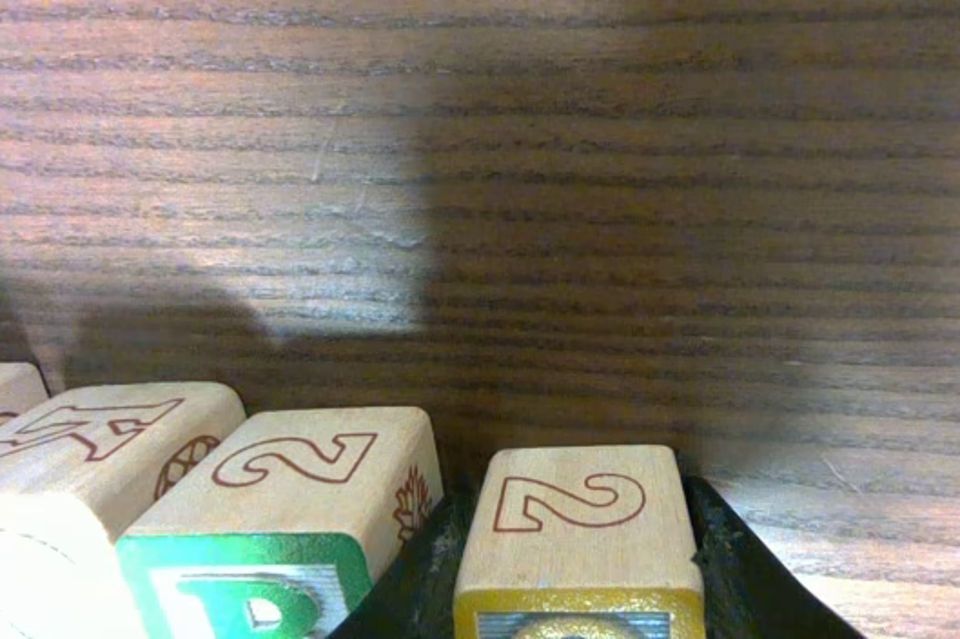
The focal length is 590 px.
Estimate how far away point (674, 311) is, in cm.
8.6
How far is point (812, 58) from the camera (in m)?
0.07
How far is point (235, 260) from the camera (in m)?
0.09
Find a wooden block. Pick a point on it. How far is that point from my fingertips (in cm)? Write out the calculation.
Where the fingertips would meet: at (559, 540), depth ≈ 9.5 cm
Wooden block: at (579, 570), depth ≈ 7.1 cm
Ahead = object depth - fingertip depth = 7.1 - 9.5 = -2.4 cm
Right of the fingertips ≈ 0.2 cm
Down from the fingertips ≈ -0.5 cm
Total distance = √(ahead² + right² + down²) = √((-2.4)² + 0.2² + (-0.5)²) = 2.5 cm
